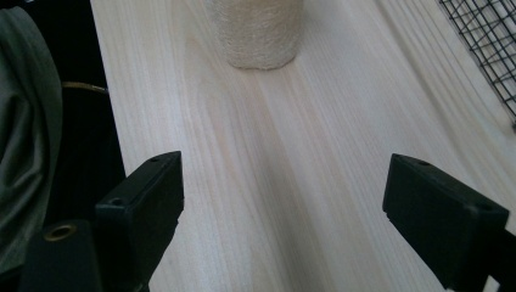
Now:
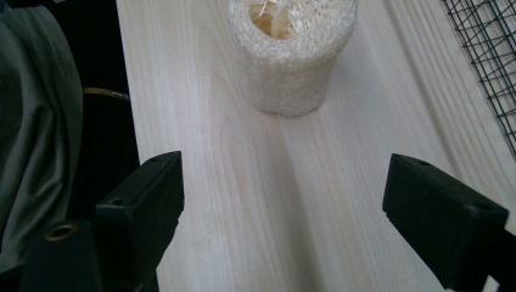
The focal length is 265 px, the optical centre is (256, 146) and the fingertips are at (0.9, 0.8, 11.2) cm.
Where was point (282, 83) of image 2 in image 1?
[251, 21]
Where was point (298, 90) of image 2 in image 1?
[268, 32]
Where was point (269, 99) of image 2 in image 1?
[242, 48]
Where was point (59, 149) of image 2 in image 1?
[37, 140]
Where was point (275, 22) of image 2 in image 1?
out of view
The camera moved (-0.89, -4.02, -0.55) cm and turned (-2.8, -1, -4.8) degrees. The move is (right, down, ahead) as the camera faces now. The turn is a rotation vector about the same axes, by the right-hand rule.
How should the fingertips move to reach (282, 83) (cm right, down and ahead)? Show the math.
Match in image 1: (251, 21)
Lens distortion: small
Corrected for the turn = (251, 21) rotated by (2.8, 1, 4.8) degrees = (267, 5)
Parallax in y = 5 − 83 = -78 px
Pixels from centre = 5 − 146 = -141 px
Depth = (focal length × move down − pixels from centre × move ahead) ÷ parallax = (265 × (-4.02) − (-141) × (-0.55)) ÷ (-78) = (-1065.3 − 77.55) ÷ (-78) = -1142.85 ÷ (-78) = 14.7 cm
Right of the camera = (x − centre x) × depth ÷ focal length = (282 − 256) × 14.7 ÷ 265 = 1.4 cm
Down from the camera = (y − centre y) × depth ÷ focal length = (83 − 146) × 14.7 ÷ 265 = -3.5 cm
Offset = (right, down, depth) − fingertips = (1.4, -3.5, 14.7) − (0.9, 0.8, 11.2) = (0.5, -4.3, 3.5) cm
Between the fingers? no
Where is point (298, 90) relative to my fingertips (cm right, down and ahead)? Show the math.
Match in image 1: (268, 32)
Lens distortion: small
Corrected for the turn = (268, 32) rotated by (2.8, 1, 4.8) degrees = (283, 18)
Parallax in y = 18 − 90 = -72 px
Pixels from centre = 18 − 146 = -128 px
Depth = (focal length × move down − pixels from centre × move ahead) ÷ parallax = (265 × (-4.02) − (-128) × (-0.55)) ÷ (-72) = (-1065.3 − 70.4) ÷ (-72) = -1135.7 ÷ (-72) = 15.8 cm
Right of the camera = (x − centre x) × depth ÷ focal length = (298 − 256) × 15.8 ÷ 265 = 2.5 cm
Down from the camera = (y − centre y) × depth ÷ focal length = (90 − 146) × 15.8 ÷ 265 = -3.3 cm
Offset = (right, down, depth) − fingertips = (2.5, -3.3, 15.8) − (0.9, 0.8, 11.2) = (1.6, -4.1, 4.6) cm
Between the fingers? no
